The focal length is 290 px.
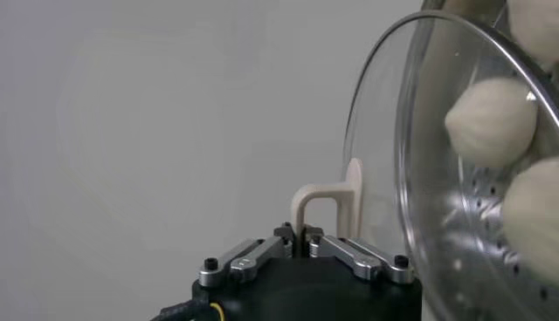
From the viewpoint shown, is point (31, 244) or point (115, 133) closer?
point (115, 133)

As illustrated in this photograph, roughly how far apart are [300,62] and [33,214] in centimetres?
60.6

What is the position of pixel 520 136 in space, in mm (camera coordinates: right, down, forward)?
(189, -23, 224)

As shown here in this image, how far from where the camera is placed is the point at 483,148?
241mm

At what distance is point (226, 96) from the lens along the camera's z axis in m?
0.52

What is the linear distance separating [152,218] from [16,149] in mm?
304

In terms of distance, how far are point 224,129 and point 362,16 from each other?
303 mm

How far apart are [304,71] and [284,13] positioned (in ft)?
0.34

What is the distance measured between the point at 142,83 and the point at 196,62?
0.11m

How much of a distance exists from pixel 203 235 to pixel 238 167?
0.15 meters

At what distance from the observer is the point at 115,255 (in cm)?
57.5

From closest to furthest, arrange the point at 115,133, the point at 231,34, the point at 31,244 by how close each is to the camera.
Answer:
the point at 231,34, the point at 115,133, the point at 31,244

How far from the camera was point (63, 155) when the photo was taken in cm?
55.6

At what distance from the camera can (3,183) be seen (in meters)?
0.57

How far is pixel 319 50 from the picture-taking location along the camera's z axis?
0.49m

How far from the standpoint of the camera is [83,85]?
53.4 centimetres

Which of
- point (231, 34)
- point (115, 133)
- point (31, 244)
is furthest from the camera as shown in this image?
point (31, 244)

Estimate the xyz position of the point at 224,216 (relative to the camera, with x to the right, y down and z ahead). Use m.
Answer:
(-0.105, 0.098, 0.547)

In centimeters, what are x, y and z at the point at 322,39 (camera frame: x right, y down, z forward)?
(7.3, -21.3, 48.8)

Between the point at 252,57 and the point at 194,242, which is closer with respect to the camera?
the point at 252,57

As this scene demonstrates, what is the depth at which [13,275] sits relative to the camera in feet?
1.96

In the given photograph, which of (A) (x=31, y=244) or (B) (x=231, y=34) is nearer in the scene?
(B) (x=231, y=34)

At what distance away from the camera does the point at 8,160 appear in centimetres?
56.8
